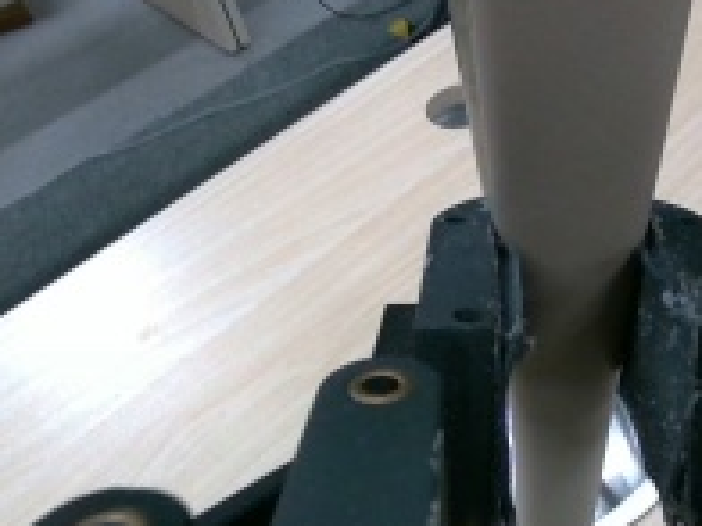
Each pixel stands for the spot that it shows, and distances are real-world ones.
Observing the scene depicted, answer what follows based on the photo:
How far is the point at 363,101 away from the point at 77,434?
0.938 feet

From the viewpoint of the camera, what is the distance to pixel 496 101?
75mm

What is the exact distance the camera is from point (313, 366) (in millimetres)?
428

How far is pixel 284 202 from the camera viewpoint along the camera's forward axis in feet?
1.710

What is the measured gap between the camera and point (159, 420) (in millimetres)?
433

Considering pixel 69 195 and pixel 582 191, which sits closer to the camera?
pixel 582 191

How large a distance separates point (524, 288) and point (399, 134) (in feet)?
1.493

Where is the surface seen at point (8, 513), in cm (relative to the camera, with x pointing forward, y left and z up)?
(42.1, 16.0, -12.0)

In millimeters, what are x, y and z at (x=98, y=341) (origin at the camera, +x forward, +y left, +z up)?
(481, 139, -44)

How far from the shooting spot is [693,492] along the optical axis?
7.7cm

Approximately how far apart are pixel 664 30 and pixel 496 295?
31mm

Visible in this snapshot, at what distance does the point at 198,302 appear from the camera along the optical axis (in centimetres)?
48.2

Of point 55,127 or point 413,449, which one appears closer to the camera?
point 413,449

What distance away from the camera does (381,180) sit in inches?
20.18

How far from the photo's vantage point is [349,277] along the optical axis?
0.463m

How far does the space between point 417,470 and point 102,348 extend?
44.1cm

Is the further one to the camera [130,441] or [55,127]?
[55,127]

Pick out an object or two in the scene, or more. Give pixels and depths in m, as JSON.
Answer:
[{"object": "handle", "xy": [574, 62], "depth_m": 0.069}]
